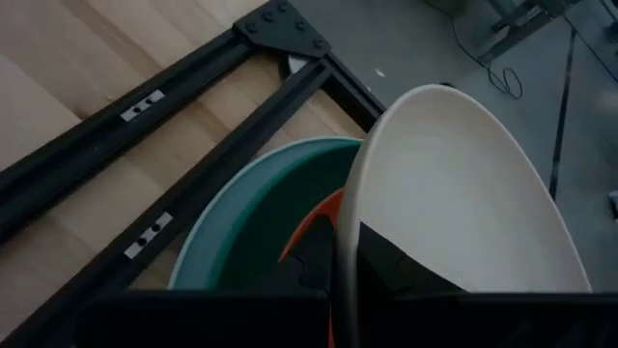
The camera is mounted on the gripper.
what's the real distance the red-orange plate at x=329, y=206 to the point at x=199, y=50
a) 27 centimeters
b) 50 centimeters
c) 14 centimeters
Answer: c
Compute the depth of the red-orange plate at x=329, y=206 in camera coordinates.
a) 19 centimeters
b) 13 centimeters
Answer: a
Let me know how far beyond the point at x=203, y=207 the point at x=583, y=105 sits along the viewing direction.
a) 207 centimeters
b) 305 centimeters
Answer: b
what is the distance from camera to the point at x=583, y=68 minus the distance to the point at x=472, y=159
a) 162 centimeters
b) 77 centimeters
c) 36 centimeters
d) 343 centimeters
Answer: d
